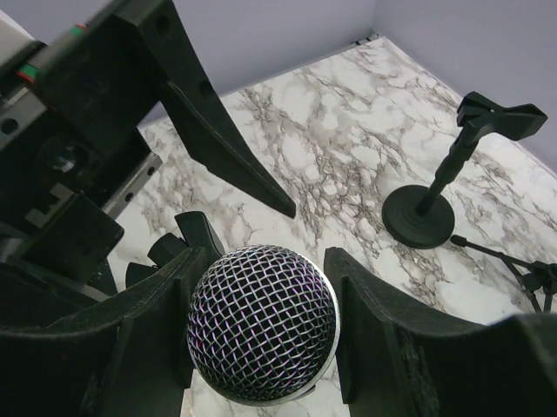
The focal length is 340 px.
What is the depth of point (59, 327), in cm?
6.9
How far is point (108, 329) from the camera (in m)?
0.063
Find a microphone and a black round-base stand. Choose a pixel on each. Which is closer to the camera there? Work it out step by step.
Microphone: pixel (264, 332), depth ~ 9.4 cm
Black round-base stand: pixel (428, 230), depth ~ 50.7 cm
Comparison: 9.4 < 50.7
Answer: microphone
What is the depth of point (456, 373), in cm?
4.6
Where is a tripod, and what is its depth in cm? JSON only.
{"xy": [542, 274], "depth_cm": 42.2}
